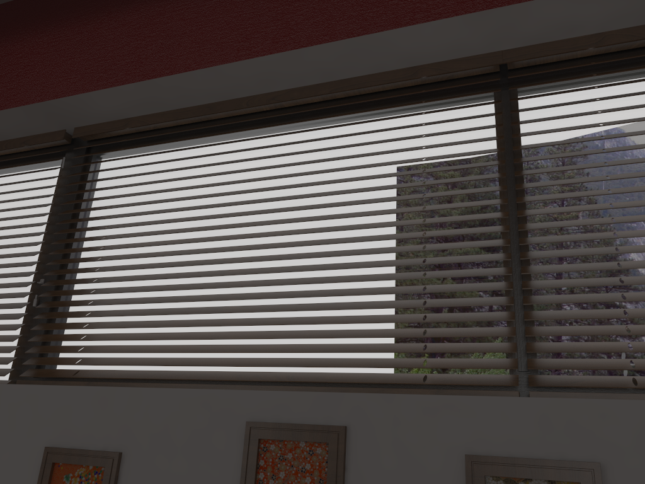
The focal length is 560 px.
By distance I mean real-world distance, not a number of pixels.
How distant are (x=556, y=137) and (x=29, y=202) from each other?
1.77m

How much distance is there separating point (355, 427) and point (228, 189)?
0.94m

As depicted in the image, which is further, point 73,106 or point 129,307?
point 73,106

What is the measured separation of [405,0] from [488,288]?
2.48ft

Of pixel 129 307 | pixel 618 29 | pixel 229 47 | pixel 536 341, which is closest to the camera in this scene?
pixel 536 341

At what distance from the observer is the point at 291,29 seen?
1.53m

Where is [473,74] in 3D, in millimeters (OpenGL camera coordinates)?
(410, 452, -1510)

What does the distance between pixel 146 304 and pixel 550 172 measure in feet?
3.88

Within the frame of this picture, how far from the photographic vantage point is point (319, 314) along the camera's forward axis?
58.0 inches

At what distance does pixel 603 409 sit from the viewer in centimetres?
88

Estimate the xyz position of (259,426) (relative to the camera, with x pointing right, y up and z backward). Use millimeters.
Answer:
(-120, -348, -1056)

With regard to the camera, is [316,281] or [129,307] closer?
[316,281]

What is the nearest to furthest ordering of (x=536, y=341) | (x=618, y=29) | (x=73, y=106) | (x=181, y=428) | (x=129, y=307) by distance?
(x=181, y=428)
(x=536, y=341)
(x=618, y=29)
(x=129, y=307)
(x=73, y=106)

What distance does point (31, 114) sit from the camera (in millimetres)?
1889

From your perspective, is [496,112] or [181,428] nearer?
[181,428]

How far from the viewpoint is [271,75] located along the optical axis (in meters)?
1.61

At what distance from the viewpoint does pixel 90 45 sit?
1826 millimetres

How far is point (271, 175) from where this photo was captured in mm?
1683

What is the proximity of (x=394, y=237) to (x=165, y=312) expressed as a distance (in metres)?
0.68

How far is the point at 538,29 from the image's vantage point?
4.53 feet

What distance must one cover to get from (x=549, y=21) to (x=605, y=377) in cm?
84

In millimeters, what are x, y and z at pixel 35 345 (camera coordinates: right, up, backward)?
(-894, -323, -1741)

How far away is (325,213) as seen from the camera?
157 centimetres
